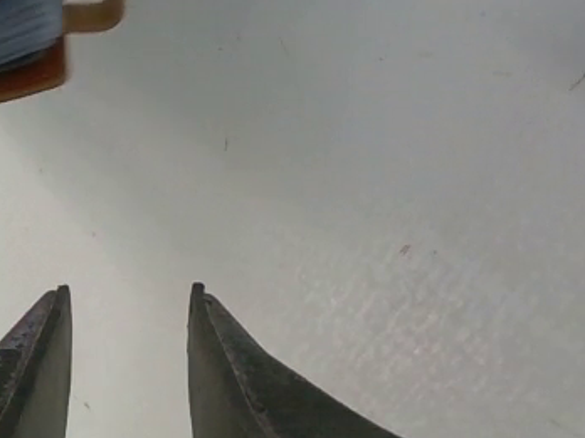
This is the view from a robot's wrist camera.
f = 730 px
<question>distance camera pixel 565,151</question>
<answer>0.201 metres or so.</answer>
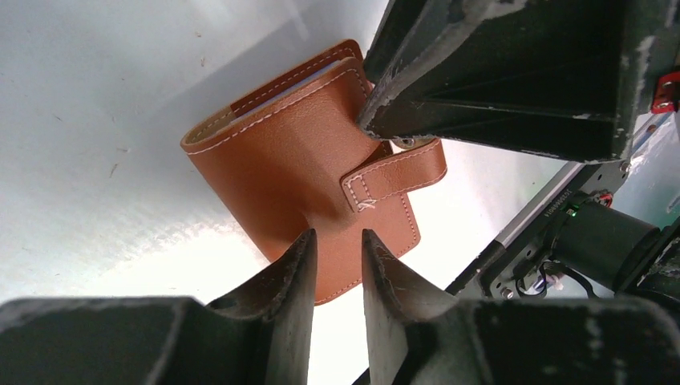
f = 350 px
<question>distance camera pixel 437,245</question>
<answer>0.244 metres or so.</answer>
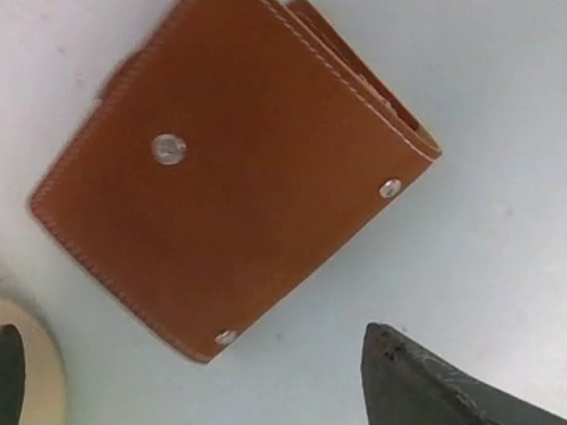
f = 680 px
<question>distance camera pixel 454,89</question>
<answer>0.204 metres or so.</answer>
